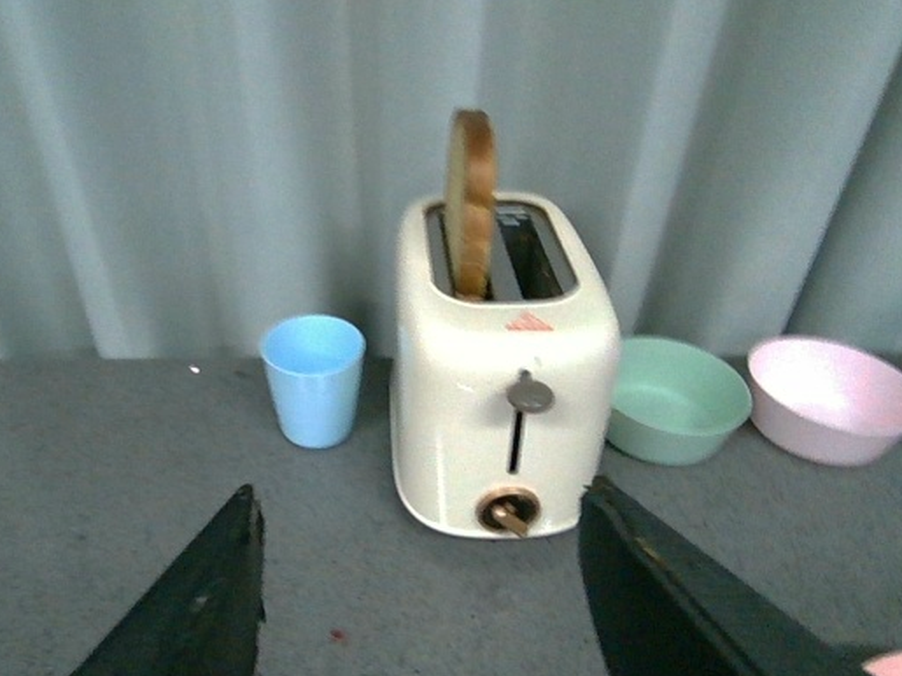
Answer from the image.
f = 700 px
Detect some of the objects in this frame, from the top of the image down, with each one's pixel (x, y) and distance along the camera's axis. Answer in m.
bread slice: [472, 165], 0.424 m
blue cup: [314, 363], 0.580 m
green bowl: [675, 401], 0.596 m
white toaster: [500, 403], 0.397 m

